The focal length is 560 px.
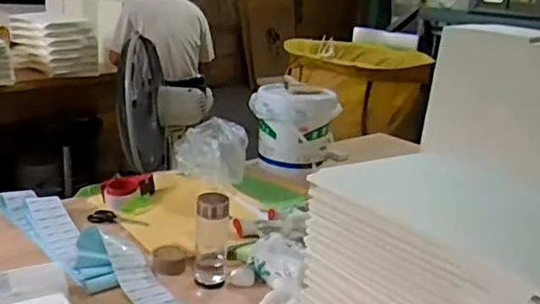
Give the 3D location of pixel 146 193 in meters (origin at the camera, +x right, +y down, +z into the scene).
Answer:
(-0.317, 0.107, 1.420)

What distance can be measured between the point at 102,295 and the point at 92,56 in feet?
5.97

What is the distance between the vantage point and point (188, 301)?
3.451 feet

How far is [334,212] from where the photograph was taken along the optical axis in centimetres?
75.2

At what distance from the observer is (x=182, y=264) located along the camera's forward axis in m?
1.15

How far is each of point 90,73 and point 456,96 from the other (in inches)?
68.60

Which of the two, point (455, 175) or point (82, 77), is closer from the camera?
point (455, 175)

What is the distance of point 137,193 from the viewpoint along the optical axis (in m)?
1.39

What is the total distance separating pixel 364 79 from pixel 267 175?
3.466 feet

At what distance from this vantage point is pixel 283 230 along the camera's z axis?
1262 mm

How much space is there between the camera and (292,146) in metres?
1.67

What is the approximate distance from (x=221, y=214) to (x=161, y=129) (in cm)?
74.4

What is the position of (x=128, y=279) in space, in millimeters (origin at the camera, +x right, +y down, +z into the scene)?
(-278, 250, 1082)

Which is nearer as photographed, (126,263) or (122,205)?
(126,263)

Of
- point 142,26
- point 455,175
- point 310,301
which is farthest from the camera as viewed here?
point 142,26

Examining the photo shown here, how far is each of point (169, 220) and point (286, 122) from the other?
0.48 meters

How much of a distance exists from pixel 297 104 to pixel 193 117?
31.5 cm

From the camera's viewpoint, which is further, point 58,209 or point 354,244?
point 58,209

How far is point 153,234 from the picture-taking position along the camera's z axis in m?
1.28

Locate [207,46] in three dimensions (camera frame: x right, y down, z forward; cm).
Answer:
(-31.3, -52.0, 280.6)

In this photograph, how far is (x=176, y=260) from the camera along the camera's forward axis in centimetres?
114.3

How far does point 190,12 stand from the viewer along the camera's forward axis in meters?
2.69

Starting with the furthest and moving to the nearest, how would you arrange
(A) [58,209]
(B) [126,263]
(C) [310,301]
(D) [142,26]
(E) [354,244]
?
(D) [142,26], (A) [58,209], (B) [126,263], (C) [310,301], (E) [354,244]
